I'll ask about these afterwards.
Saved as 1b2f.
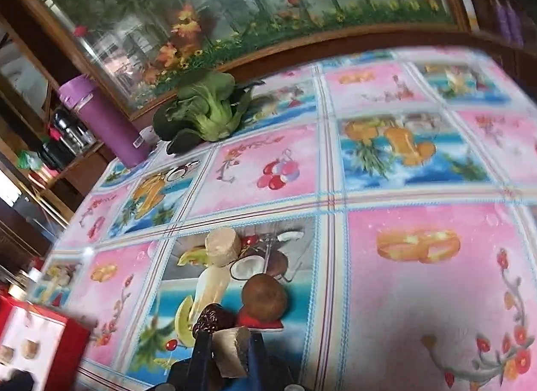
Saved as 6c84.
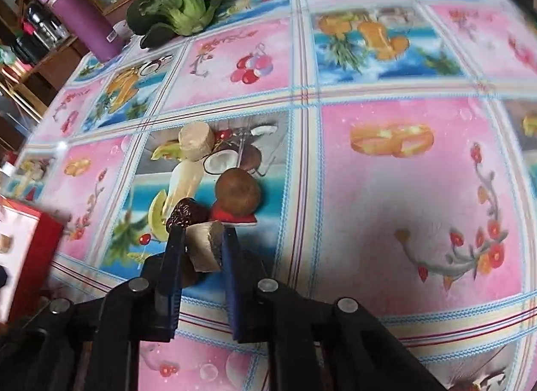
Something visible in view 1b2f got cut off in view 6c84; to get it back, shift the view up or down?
Up
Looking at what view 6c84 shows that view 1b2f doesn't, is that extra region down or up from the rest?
Down
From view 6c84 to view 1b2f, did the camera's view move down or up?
Up
